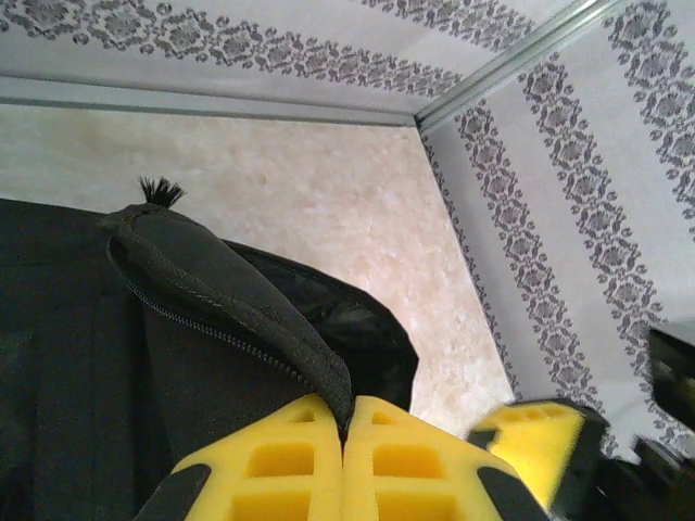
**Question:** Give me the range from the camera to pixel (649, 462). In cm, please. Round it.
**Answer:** about 21 cm

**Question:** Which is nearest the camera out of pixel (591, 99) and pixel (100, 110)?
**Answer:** pixel (100, 110)

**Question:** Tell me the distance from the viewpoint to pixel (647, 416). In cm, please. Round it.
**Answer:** about 66 cm

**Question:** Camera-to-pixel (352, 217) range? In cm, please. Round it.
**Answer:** about 61 cm

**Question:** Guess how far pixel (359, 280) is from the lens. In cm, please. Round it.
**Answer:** about 59 cm

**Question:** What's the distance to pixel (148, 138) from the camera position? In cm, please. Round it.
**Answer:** about 45 cm

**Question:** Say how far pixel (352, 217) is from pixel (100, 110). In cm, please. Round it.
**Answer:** about 33 cm

